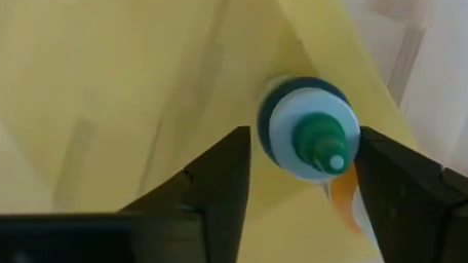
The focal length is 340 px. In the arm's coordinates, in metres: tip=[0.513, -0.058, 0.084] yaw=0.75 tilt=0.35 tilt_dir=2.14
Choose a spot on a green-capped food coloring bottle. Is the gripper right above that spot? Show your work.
Green-capped food coloring bottle: pixel (308, 139)
Where the gripper would land: (309, 144)
Gap right in the image ≈ -0.003 m
Gap up in the image ≈ 0.004 m
Image right, in the arm's axes = (cos(yaw), sin(yaw)) = (cos(0.75), sin(0.75)) = (0.732, 0.682)
Image up, in the arm's axes = (-sin(yaw), cos(yaw)) = (-0.682, 0.732)
Move = gap right × image right + gap up × image up = -0.003 × (0.732, 0.682) + 0.004 × (-0.682, 0.732) = (-0.005, 0.001) m
New position = tip + move = (0.513, -0.058) + (-0.005, 0.001) = (0.508, -0.057) m
Length of the move = √((-0.005)² + 0.001²) = 0.005 m
Lined up (within 0.02 m)? 0.005 < 0.02, so yes
